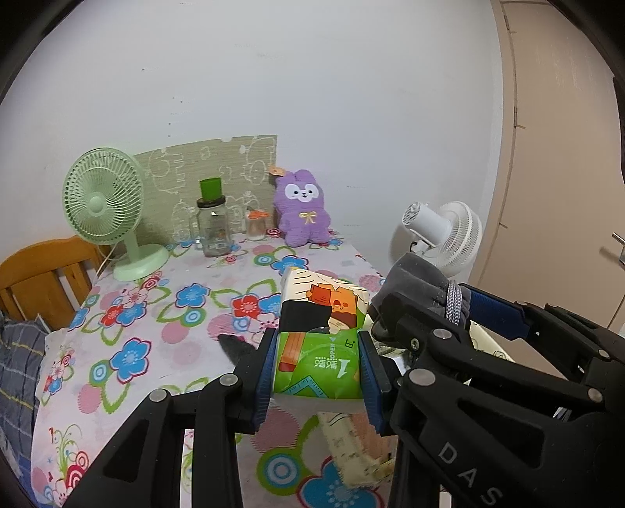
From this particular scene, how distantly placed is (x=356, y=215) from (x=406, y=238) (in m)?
0.265

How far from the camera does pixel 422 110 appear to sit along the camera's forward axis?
653 millimetres

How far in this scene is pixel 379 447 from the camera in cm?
19.1

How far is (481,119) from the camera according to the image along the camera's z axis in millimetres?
722

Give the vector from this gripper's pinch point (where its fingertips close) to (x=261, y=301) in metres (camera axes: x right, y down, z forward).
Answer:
(-0.095, 0.016, 0.290)

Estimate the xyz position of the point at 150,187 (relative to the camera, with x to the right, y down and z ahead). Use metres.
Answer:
(-0.463, -0.241, 0.527)

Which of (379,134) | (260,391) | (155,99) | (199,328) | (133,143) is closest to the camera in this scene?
(260,391)

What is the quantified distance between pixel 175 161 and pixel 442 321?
0.693 metres

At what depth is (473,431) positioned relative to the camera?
33 millimetres

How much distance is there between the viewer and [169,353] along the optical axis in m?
0.303

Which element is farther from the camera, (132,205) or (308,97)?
(308,97)

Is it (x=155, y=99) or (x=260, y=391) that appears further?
(x=155, y=99)

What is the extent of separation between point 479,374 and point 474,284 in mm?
1379

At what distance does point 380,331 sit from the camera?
12.9 centimetres

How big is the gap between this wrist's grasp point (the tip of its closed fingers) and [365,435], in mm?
157

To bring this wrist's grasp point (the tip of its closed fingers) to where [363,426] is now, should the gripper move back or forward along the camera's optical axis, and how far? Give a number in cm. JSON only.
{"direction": "forward", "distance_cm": 7.9}

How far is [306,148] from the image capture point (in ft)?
2.071

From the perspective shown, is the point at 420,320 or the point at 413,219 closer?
the point at 420,320

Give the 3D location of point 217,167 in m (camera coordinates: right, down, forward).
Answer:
(-0.269, -0.292, 0.577)

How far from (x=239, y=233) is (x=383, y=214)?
1.659 feet

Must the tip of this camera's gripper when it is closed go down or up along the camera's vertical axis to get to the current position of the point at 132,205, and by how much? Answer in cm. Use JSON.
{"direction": "up", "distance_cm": 17.3}

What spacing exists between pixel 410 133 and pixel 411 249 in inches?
16.49

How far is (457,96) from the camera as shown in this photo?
64.4 cm

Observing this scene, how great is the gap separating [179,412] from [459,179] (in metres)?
1.139

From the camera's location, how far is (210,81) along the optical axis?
43.8 cm

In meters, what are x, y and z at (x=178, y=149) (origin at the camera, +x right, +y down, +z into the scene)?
(-0.368, -0.333, 0.510)

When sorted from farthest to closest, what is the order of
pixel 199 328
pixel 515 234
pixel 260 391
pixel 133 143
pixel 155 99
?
pixel 515 234, pixel 133 143, pixel 155 99, pixel 199 328, pixel 260 391
